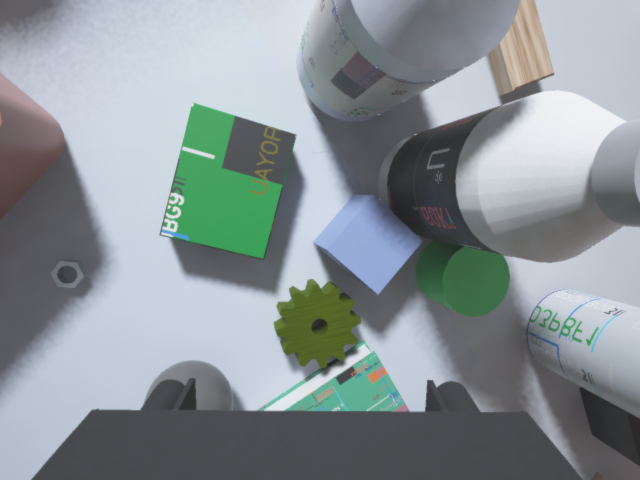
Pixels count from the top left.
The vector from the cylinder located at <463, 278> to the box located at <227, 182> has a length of 130mm.
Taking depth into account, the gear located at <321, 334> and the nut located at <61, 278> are 134mm apart.
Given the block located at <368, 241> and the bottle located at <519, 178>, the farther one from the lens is the block.
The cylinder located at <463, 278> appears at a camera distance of 224mm.
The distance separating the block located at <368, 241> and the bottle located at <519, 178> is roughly 86mm.
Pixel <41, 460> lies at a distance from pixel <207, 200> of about 162mm.
